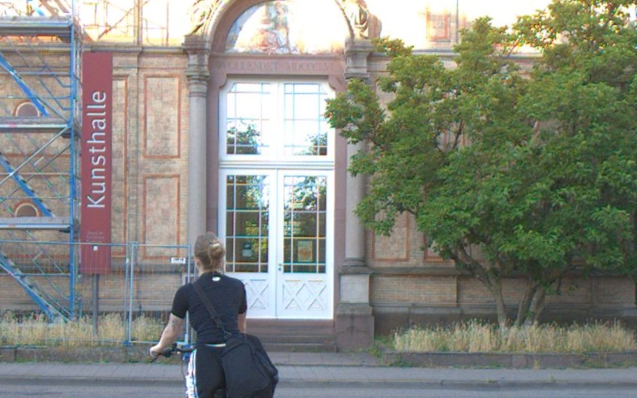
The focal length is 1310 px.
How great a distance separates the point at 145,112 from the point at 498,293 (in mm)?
8904

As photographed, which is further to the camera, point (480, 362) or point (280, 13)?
point (280, 13)

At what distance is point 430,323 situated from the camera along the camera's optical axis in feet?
96.2

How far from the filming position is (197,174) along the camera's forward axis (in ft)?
95.7

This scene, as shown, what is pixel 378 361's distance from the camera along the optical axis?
2544 centimetres

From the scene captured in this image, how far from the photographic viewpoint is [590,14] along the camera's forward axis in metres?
25.9

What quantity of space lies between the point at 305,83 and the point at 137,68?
382cm

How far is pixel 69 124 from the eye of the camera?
27449 millimetres

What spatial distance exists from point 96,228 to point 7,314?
4.25 meters

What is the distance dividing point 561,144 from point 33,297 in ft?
38.3

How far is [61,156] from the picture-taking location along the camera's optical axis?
29.6m

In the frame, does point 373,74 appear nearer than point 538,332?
No

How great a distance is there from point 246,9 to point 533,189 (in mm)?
8652

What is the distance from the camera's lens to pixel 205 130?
96.3 feet

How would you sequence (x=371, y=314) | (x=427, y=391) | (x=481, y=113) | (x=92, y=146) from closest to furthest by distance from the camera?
(x=427, y=391) < (x=481, y=113) < (x=92, y=146) < (x=371, y=314)

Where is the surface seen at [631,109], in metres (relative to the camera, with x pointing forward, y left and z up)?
(26.79, -6.34, 1.72)

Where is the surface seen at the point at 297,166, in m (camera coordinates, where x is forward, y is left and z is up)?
(30.05, 0.50, 0.70)

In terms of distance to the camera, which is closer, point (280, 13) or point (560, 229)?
point (560, 229)

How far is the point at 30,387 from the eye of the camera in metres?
20.9

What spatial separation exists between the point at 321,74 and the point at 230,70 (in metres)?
2.06

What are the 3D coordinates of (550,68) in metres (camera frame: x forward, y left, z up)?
(30.04, -5.27, 2.81)

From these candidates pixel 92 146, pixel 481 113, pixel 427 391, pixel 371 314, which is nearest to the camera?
pixel 427 391

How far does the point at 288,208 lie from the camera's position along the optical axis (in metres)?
30.0
